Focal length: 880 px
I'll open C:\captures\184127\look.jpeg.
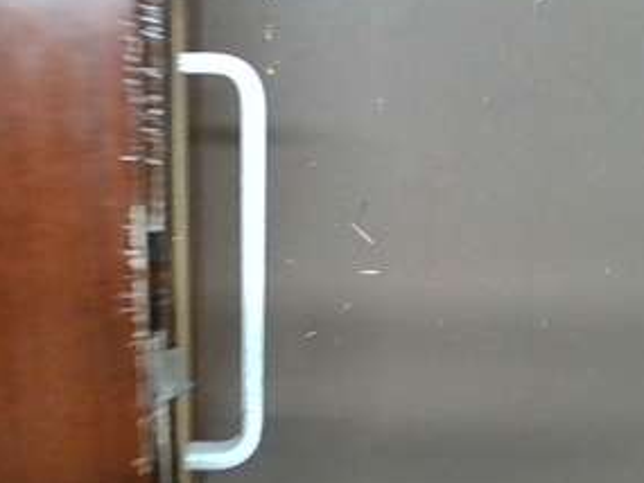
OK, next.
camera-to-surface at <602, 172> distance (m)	0.50
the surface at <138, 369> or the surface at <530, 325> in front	surface at <138, 369>
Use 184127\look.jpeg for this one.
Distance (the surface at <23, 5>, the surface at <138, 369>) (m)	0.12
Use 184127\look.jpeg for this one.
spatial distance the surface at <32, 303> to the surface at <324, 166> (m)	0.24
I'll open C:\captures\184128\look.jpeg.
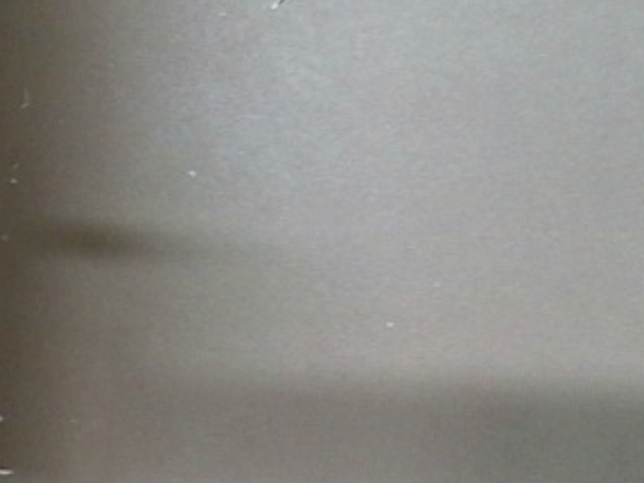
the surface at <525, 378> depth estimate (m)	0.25
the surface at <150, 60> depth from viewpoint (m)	0.25
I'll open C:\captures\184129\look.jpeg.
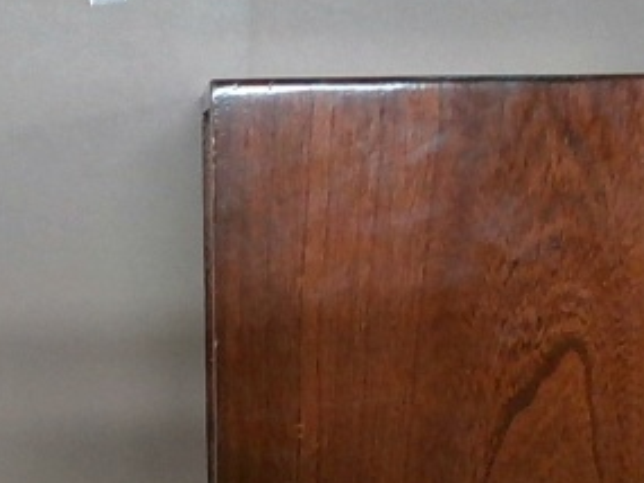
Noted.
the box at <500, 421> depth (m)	0.40
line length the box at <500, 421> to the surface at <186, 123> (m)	0.28
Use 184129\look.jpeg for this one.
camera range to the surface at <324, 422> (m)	0.39
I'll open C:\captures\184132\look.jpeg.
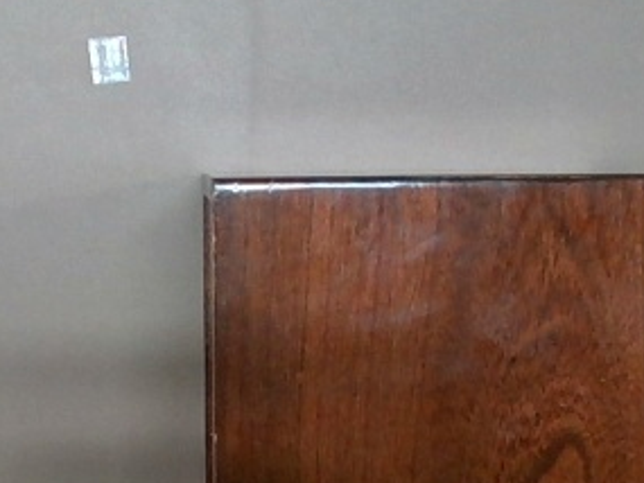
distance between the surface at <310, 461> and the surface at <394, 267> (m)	0.09
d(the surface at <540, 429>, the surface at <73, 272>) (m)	0.31
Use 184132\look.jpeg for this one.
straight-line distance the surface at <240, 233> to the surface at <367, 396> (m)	0.09
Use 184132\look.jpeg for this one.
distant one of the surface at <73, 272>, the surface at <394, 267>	surface at <73, 272>
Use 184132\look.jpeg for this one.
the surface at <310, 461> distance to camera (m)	0.38
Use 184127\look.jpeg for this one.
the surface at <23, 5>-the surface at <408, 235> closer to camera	surface at <23, 5>
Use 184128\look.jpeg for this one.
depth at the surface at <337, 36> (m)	0.25
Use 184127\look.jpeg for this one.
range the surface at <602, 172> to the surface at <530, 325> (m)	0.09
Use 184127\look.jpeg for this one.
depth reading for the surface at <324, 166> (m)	0.49
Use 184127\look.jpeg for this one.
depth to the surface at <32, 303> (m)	0.28
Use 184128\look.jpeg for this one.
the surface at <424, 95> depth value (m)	0.25
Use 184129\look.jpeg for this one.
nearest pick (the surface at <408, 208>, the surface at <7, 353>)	surface at <408, 208>
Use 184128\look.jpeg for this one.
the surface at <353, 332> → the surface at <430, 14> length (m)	0.09
